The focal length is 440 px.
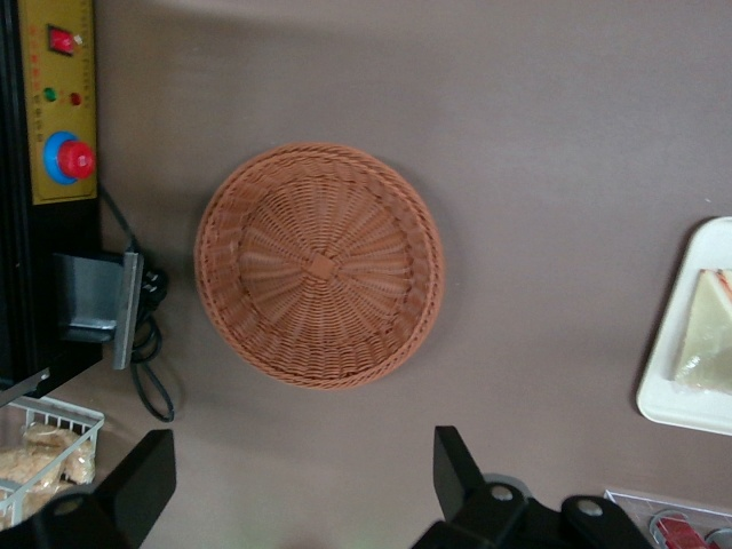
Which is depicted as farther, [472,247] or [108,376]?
[108,376]

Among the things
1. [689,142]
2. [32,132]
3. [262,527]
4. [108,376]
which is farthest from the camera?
[262,527]

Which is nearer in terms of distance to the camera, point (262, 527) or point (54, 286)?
point (54, 286)

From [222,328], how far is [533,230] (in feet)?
1.29

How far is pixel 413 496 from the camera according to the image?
0.64m

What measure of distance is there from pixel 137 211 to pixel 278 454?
392mm

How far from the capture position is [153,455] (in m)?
0.13

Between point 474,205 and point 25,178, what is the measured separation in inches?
18.92

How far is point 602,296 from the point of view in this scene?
0.54 metres

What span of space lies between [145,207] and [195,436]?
0.34 metres

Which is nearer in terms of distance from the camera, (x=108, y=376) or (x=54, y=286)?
(x=54, y=286)

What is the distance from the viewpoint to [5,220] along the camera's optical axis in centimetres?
44.4

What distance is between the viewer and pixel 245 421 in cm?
64.1

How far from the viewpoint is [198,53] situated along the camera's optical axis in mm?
516

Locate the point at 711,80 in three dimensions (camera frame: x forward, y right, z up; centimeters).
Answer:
(46.9, 36.4, 21.2)

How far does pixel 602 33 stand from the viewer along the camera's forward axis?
1.537 ft

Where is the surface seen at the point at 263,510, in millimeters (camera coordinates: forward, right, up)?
(679, -162, -355)

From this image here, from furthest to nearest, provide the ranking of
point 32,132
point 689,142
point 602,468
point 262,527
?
point 262,527 → point 602,468 → point 689,142 → point 32,132

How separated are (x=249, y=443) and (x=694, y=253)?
632mm

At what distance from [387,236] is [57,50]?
399 mm

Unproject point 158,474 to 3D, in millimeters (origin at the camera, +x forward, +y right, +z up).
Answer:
(131, -63, -58)

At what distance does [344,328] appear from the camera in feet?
1.87

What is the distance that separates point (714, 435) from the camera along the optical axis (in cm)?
57.2
